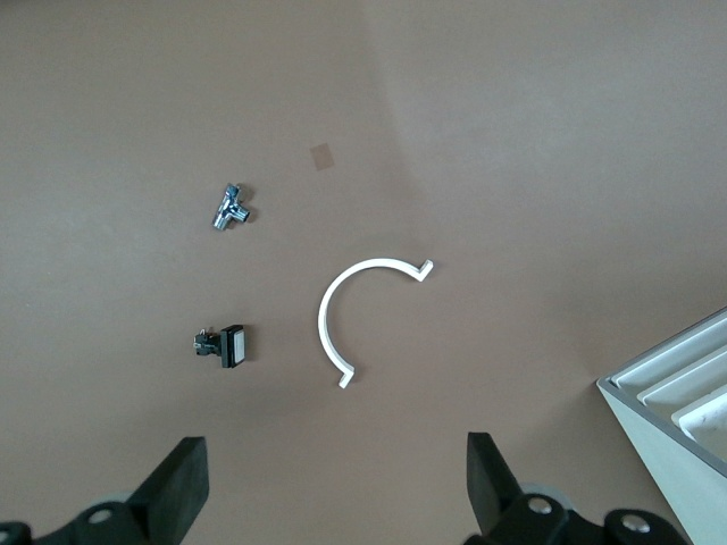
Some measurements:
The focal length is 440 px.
### Is the point at (184, 483) at a shallower depth than the point at (442, 302)?
A. Yes
B. No
A

### Can you tell how far the point at (585, 34) is from the camera?
A. 533.5 cm
B. 114.8 cm
C. 53.2 cm
D. 247.5 cm
C

### What's the distance between the point at (585, 34) and the point at (442, 302)?
A. 25.7 cm
B. 17.8 cm
C. 12.3 cm
D. 37.3 cm
D

### Please determine how far apart the point at (710, 26) and the point at (184, 483) are.
A. 71.4 cm
B. 141.9 cm
C. 282.1 cm
A

### Quick one: depth of the point at (83, 229)?
A. 35.0 cm
B. 57.2 cm
B

### From this vantage point, how far off is the point at (710, 26)?
A. 52.9 cm
B. 110.7 cm
A

### Is the separation between the point at (425, 399) and the camera under 100 cm?
A. No
B. Yes
B

